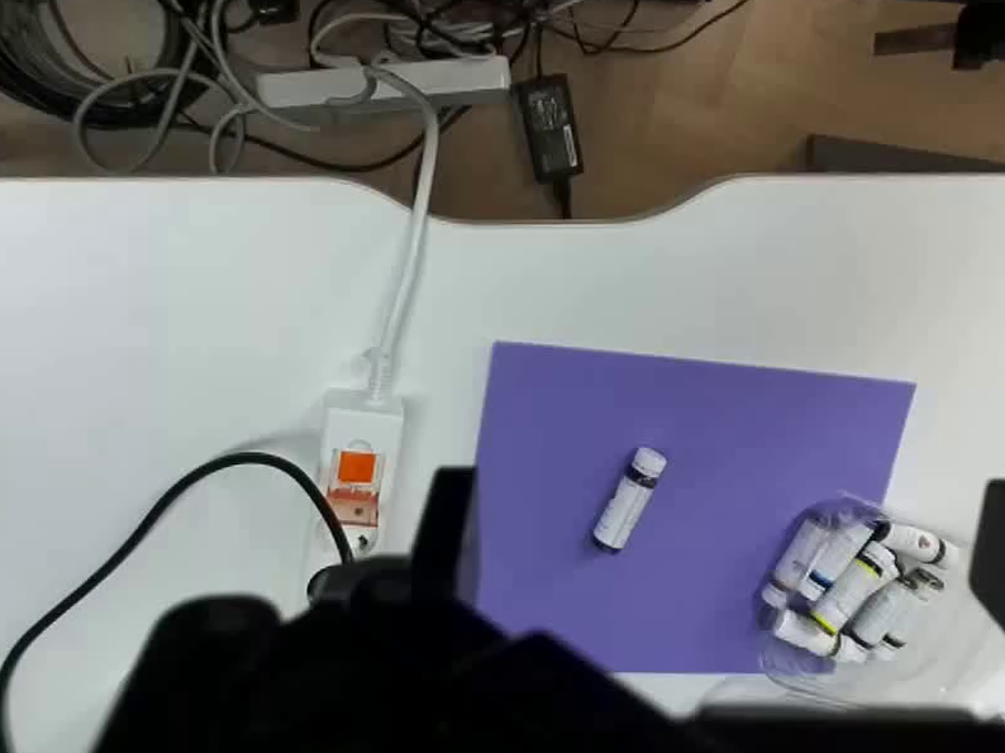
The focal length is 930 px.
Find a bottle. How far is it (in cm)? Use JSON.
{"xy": [634, 490], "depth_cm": 65.7}
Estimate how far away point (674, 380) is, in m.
0.660
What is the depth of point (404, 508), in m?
0.647
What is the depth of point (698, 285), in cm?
64.3
